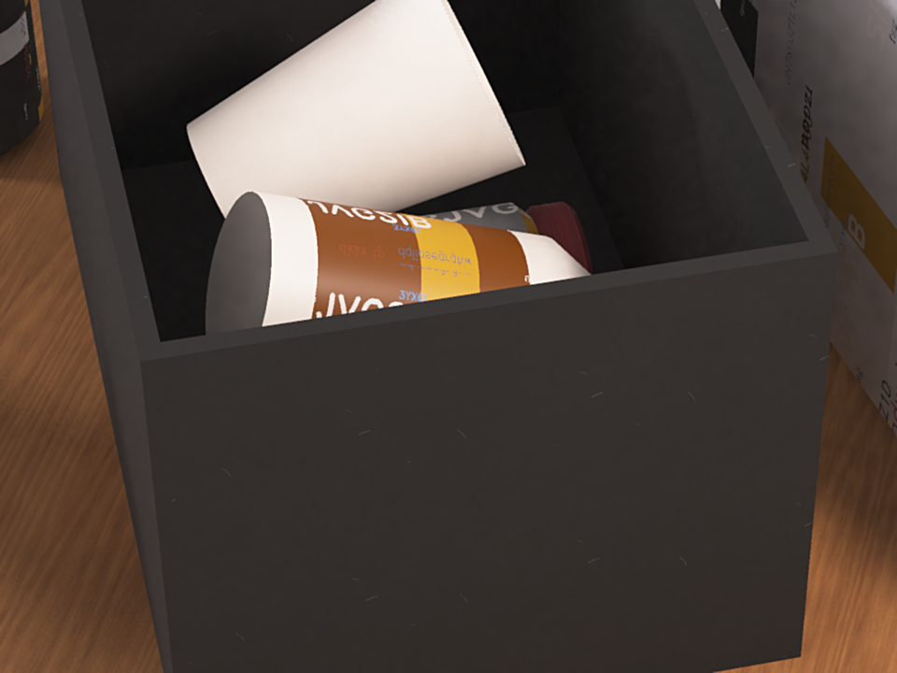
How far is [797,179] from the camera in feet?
3.003

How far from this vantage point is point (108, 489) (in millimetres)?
1065

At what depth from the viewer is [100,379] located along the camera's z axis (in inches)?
43.56

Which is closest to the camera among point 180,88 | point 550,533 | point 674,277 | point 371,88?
point 674,277

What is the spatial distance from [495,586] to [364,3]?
0.294 m

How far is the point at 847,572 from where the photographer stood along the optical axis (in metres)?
1.032

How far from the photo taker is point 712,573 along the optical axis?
0.969 metres

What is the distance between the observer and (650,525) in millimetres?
949

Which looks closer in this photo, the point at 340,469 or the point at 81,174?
the point at 340,469

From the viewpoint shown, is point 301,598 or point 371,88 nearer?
point 301,598

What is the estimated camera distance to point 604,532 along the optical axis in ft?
3.104

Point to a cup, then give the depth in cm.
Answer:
(362, 117), 101.5 cm

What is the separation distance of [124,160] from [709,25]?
0.973 ft

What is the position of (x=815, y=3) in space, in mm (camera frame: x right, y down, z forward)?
(123, -112, 1053)

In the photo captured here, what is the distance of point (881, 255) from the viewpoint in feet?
3.453

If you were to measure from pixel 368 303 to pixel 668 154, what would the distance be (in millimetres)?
132

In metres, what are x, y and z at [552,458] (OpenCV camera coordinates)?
(0.031, 0.036, 0.920)

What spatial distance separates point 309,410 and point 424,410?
0.111ft
